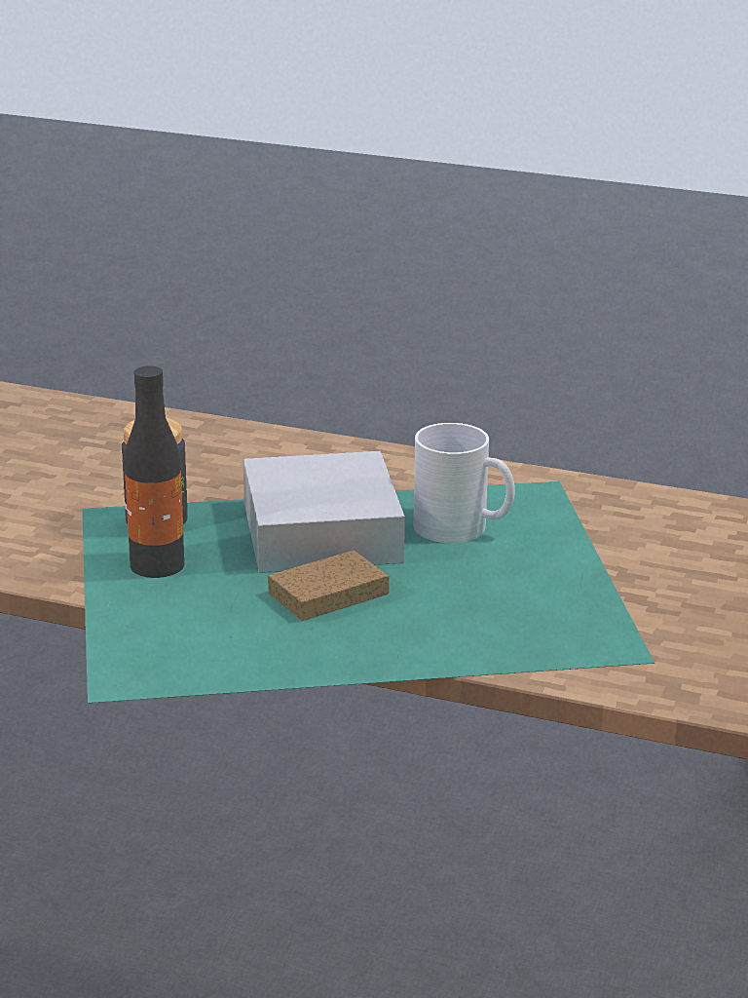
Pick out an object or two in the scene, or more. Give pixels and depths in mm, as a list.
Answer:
- mug (455, 482): 2182 mm
- box (321, 509): 2157 mm

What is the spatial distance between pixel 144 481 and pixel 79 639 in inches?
72.09

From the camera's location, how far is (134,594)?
2104mm

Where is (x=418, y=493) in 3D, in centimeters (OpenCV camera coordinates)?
(5.0, -0.6, 221.3)

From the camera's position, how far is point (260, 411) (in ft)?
15.932

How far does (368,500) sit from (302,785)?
1347mm

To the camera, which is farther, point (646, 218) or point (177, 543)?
point (646, 218)

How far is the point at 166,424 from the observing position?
6.829 ft

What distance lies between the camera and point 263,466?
2.254m

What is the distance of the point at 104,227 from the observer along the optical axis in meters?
6.108

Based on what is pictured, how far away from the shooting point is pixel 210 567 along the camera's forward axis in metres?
2.158

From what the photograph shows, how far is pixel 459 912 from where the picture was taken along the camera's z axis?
3.113m

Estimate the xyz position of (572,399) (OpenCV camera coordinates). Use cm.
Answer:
(50.0, -25.2, 494.3)

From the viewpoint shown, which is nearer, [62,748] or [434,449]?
[434,449]

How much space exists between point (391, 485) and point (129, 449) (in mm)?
310

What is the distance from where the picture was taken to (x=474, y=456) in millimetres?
2176

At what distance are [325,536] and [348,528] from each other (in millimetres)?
26

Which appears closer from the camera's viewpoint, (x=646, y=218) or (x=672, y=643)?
(x=672, y=643)
